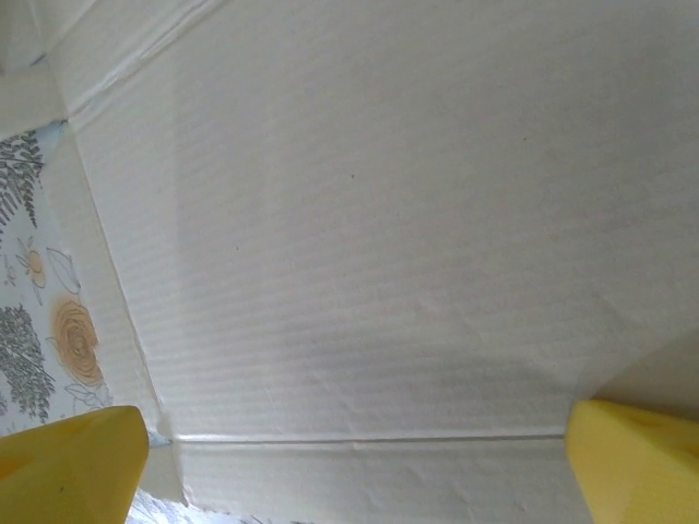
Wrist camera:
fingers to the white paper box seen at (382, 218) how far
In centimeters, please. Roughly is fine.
Distance is 5cm.

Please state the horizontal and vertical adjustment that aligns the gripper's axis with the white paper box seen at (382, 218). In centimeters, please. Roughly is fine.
Shift 1cm right and 4cm up.

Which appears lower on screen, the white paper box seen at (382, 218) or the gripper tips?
In the picture, the gripper tips appear lower than the white paper box seen at (382, 218).

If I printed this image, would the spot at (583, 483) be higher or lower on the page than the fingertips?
In the image, the spot at (583, 483) appears lower than the fingertips.

